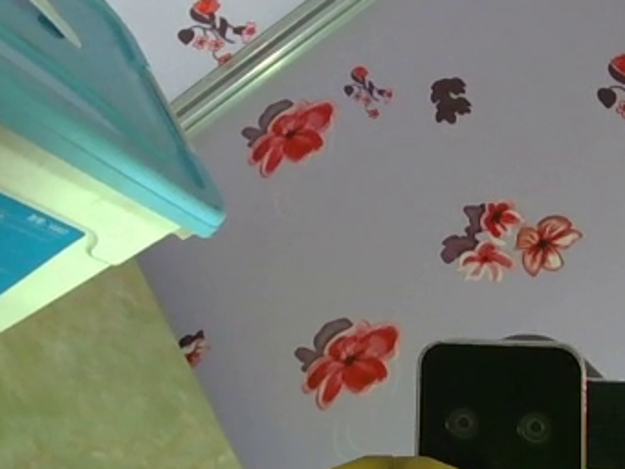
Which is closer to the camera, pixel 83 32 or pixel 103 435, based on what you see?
pixel 83 32

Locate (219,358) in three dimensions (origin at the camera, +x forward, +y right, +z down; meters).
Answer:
(0.831, -0.104, 0.140)

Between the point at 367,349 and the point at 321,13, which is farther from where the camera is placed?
the point at 321,13

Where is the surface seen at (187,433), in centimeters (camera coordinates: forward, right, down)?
(67.5, -11.3, 18.2)

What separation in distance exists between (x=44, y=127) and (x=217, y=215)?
149 mm

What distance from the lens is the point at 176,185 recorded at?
45.0cm

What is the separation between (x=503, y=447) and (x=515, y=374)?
0.060 ft

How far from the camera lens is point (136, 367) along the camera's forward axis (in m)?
0.673

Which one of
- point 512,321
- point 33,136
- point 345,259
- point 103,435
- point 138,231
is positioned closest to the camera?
point 33,136

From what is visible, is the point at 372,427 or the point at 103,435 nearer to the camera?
the point at 103,435

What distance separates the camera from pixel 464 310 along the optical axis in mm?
751

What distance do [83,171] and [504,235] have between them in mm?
488

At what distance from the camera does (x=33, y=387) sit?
52.7 cm

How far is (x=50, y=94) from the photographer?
0.364 m

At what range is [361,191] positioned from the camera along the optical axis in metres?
0.822

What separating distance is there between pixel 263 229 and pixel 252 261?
1.52 inches

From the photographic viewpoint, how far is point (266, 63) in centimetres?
87.8

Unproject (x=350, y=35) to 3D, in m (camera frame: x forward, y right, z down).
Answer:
(0.875, 0.048, -0.243)

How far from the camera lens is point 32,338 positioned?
565mm

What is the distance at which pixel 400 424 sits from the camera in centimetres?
74.5

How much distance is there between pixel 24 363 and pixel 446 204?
45.0 centimetres

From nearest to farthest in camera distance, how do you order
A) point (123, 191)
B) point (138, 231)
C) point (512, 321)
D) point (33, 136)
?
point (33, 136)
point (123, 191)
point (138, 231)
point (512, 321)

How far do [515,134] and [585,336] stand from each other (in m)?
0.231
